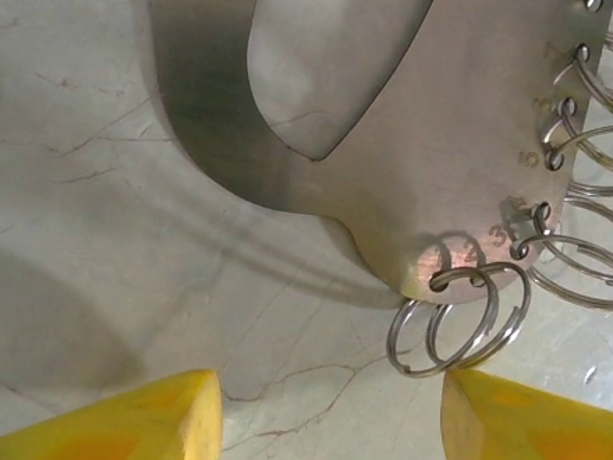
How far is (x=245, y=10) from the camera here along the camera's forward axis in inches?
3.40

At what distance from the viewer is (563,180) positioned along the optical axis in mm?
109

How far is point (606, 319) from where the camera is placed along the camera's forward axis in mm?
121

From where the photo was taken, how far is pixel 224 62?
0.088 metres

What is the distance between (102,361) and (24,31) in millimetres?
54

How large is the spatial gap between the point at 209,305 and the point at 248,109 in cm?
3.5

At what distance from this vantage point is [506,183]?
0.347ft

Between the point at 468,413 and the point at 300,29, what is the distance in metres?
0.065

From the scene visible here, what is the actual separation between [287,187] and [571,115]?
2.31 inches

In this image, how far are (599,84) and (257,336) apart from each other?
0.080 m

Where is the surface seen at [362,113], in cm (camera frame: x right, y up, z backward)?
(1.0, 2.1, -9.5)

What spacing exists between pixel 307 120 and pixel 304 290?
0.031 m

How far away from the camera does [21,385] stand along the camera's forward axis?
0.092 metres

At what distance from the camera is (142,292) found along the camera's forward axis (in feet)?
0.306

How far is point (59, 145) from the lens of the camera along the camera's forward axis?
0.085m

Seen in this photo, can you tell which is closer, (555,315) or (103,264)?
(103,264)

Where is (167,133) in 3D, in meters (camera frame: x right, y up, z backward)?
(-0.022, 0.016, -0.088)

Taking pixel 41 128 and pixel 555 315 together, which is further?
pixel 555 315

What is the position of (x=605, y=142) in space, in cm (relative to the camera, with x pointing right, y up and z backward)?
(6.2, 1.8, -11.0)

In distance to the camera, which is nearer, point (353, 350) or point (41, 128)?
point (41, 128)

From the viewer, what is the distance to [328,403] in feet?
0.353
